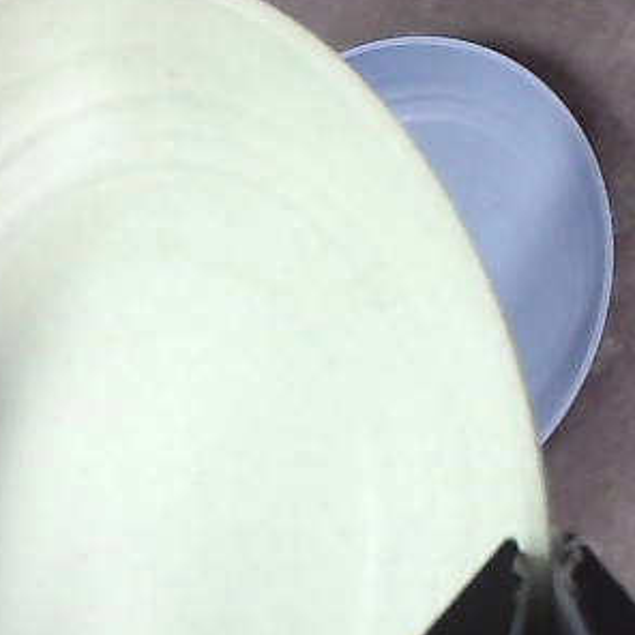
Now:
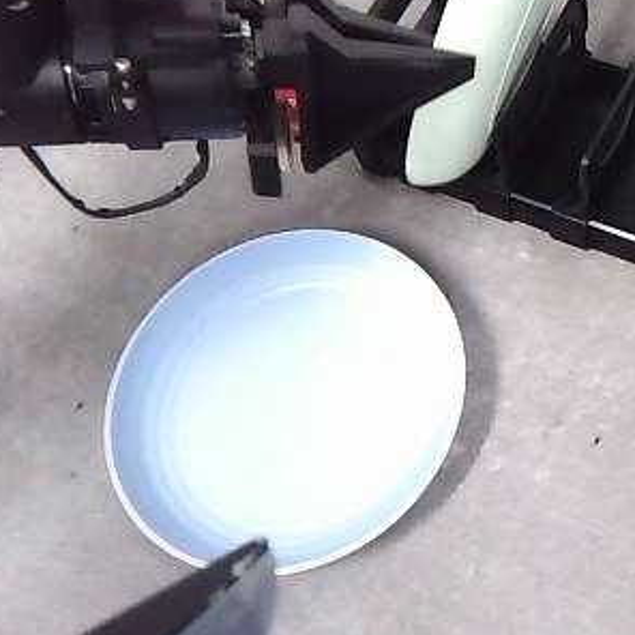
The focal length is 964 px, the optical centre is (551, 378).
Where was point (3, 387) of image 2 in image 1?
hidden
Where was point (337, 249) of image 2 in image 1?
[435, 65]
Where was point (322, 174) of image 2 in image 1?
out of view
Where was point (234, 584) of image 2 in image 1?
on the gripper
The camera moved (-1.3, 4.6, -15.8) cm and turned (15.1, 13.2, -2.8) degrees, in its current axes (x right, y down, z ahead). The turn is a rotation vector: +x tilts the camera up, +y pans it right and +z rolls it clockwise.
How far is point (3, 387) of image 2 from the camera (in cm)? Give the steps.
In image 1: hidden, so can't triangulate
Estimated depth ≈ 57.0 cm
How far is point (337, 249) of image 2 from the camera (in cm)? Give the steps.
In image 1: (435, 65)
Lens distortion: small
Corrected for the turn = (435, 65) rotated by (-15.1, -13.2, 2.8) degrees = (220, 310)
Shift in x = 220 − 337 = -117 px
Pixels from centre = 220 − 551 = -331 px
Depth = (focal length × move right − pixels from centre × move ahead) / shift = (964 × (-1.3) − (-331) × (-15.8)) / (-117) = (-1253.2 − 5229.8) / (-117) = -6483 / (-117) = 55.4 cm
